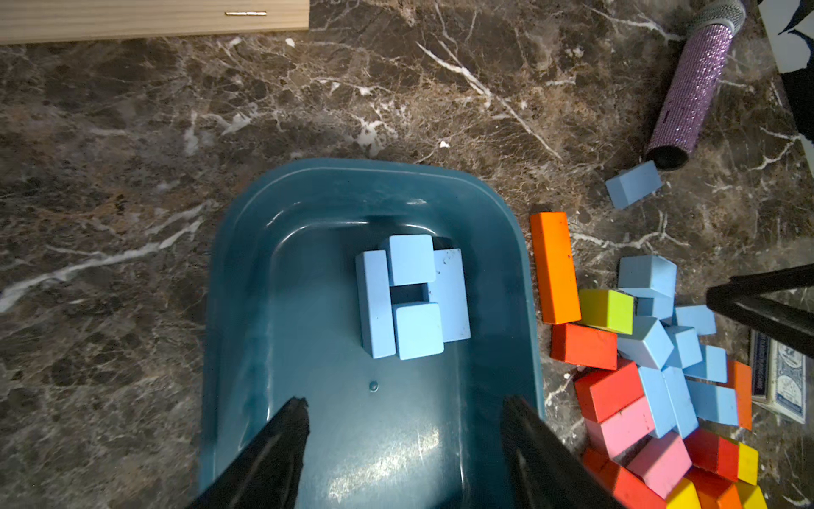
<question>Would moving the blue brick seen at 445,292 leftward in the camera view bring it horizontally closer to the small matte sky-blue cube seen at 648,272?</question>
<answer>no</answer>
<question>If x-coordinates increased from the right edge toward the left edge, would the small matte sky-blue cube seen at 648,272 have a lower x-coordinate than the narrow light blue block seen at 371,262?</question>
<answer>yes</answer>
